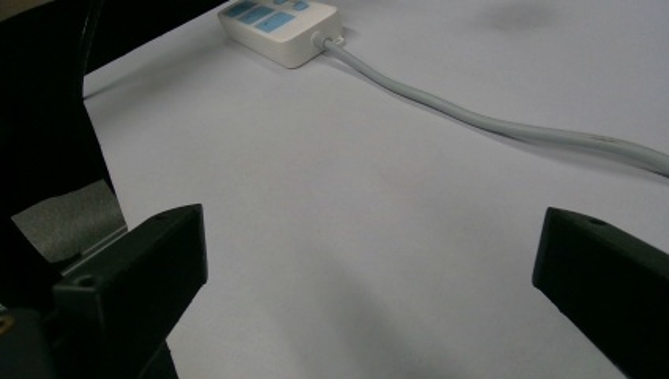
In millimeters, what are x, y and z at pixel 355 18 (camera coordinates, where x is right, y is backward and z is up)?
(23, -356, 178)

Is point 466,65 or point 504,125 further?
point 466,65

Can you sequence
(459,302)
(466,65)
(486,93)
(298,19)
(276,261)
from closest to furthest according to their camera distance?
(459,302) → (276,261) → (486,93) → (466,65) → (298,19)

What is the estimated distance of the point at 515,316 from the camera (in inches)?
5.47

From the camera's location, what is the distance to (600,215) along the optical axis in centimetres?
15.5

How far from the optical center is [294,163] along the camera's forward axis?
23.7 cm

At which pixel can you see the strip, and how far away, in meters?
(284, 27), 0.319 meters

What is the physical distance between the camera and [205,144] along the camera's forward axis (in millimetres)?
283

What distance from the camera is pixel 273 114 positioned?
28.4 cm

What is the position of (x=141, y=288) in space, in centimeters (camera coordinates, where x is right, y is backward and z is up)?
(-3.8, -6.6, -1.9)

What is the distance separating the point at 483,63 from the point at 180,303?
0.25 meters

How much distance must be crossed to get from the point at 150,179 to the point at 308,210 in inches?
5.85

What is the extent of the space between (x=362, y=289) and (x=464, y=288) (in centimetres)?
4.7

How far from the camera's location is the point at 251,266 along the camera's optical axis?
192 millimetres

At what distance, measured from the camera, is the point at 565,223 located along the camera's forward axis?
7.8 cm

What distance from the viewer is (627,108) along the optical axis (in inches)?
7.41

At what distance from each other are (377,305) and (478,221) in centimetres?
6.5

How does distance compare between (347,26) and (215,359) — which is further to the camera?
(347,26)
